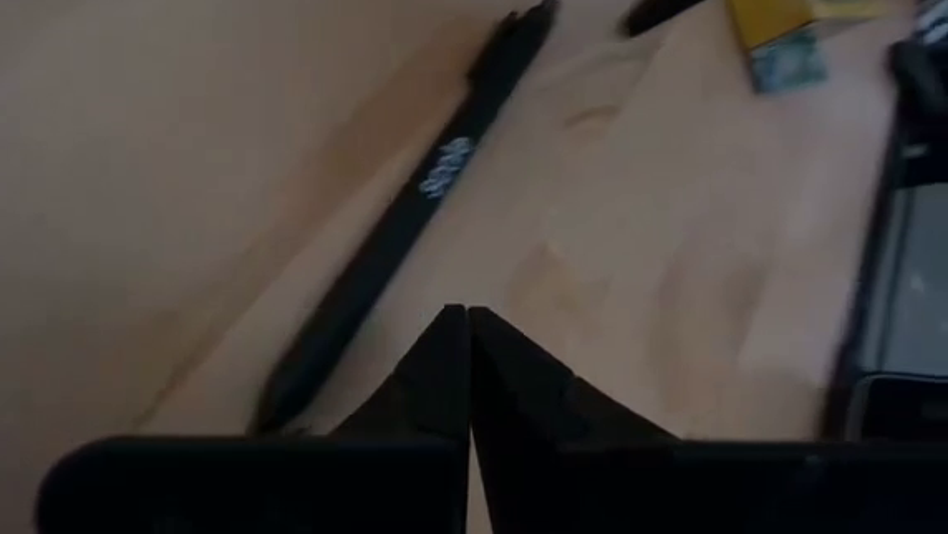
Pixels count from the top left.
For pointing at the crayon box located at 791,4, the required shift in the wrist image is up.
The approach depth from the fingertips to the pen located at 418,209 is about 1.2 inches.
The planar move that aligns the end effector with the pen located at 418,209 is 0.4 inches to the left and 0.7 inches up.
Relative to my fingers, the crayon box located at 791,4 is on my right.
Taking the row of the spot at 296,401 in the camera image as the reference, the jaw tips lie above it.
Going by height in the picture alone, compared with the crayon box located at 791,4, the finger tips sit lower.
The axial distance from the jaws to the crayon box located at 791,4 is 5.3 inches.
